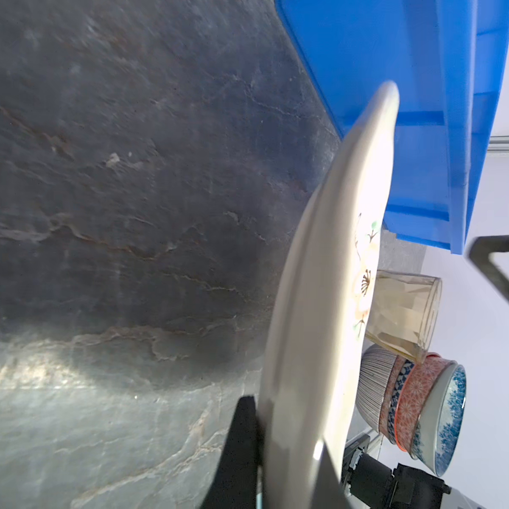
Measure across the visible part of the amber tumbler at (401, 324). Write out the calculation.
True size ≈ 7.4 cm
Edge pixels: (395, 353), (412, 274)
Size in the image = √((412 - 395)² + (353 - 274)²) = 81 px
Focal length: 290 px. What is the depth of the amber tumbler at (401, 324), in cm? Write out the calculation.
Distance from the camera = focal length × true size / size in the image = 290 × 7.4 / 81 = 26.5 cm
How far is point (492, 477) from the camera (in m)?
0.609
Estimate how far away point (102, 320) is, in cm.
12.1
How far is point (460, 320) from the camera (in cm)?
70.2
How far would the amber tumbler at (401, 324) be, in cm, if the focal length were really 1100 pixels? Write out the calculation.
Distance from the camera = focal length × true size / size in the image = 1100 × 7.4 / 81 = 100.5 cm
